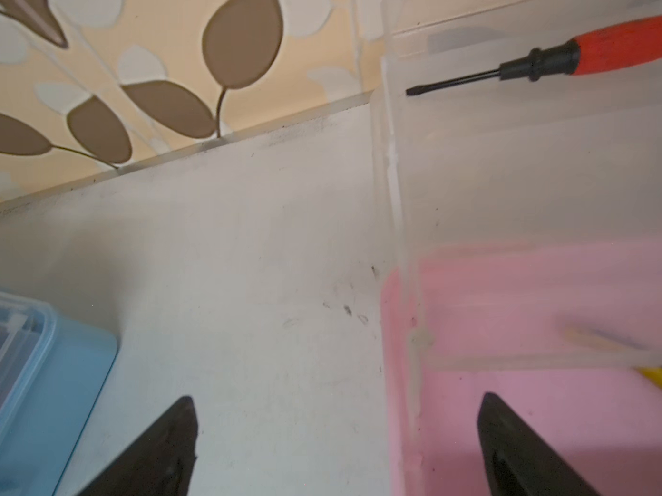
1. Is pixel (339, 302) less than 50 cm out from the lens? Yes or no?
yes
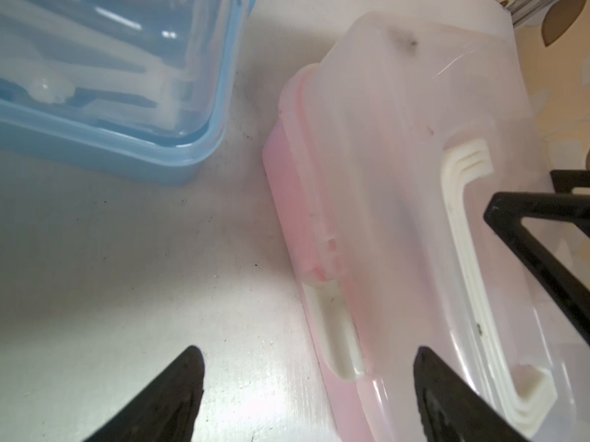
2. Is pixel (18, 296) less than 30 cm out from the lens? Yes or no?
yes
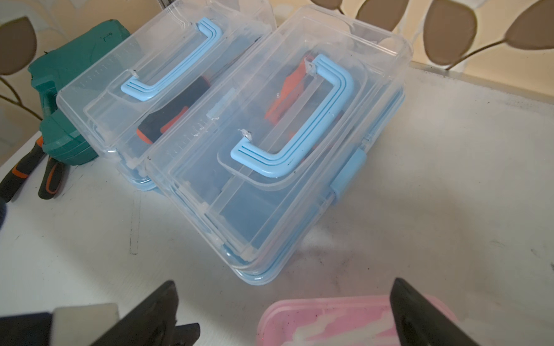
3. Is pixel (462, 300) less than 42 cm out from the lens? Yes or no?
yes
